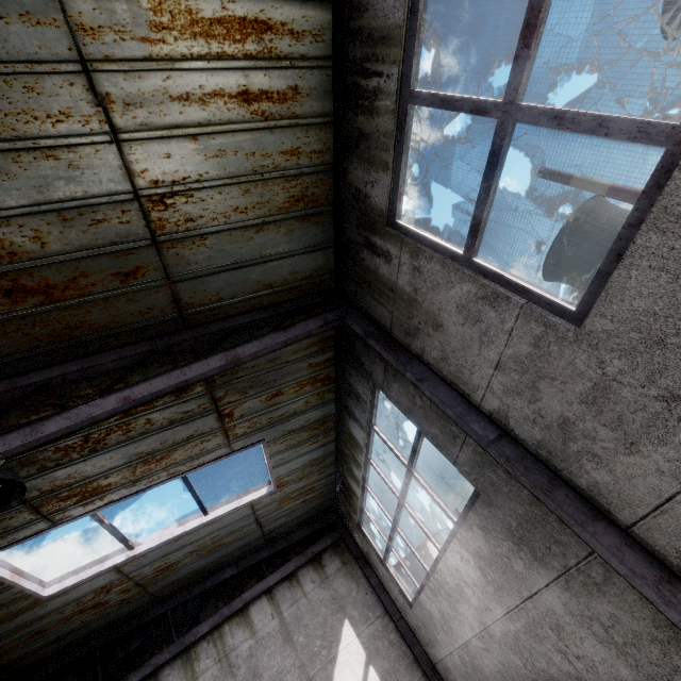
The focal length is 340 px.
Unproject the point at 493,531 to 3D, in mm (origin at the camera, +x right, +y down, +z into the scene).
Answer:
(1776, 2222, 3961)

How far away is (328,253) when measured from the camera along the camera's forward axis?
4.71 metres

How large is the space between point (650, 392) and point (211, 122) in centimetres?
409

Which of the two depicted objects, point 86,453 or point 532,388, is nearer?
point 532,388

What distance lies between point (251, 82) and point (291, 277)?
214 centimetres

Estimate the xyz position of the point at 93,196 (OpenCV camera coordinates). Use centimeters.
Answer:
(-228, -133, 314)

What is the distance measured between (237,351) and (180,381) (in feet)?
2.32

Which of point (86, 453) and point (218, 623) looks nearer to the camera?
point (86, 453)

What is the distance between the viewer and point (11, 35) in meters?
2.40

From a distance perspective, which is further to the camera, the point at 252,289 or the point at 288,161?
the point at 252,289

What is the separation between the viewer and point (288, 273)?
461 centimetres

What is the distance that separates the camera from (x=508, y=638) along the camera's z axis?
4547 millimetres

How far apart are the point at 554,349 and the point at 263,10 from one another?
370 centimetres

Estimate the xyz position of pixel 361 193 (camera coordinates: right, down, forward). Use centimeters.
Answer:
(23, -163, 376)

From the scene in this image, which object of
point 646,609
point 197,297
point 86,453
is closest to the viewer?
point 646,609

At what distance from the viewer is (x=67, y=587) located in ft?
20.8

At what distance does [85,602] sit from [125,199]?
8.29m

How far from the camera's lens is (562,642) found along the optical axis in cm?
364

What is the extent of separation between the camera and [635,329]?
203 centimetres

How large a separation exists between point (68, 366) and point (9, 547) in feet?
11.8

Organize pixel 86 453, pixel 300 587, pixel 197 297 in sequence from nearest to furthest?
pixel 197 297 < pixel 86 453 < pixel 300 587

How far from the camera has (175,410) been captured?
508cm

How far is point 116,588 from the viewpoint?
7195 millimetres
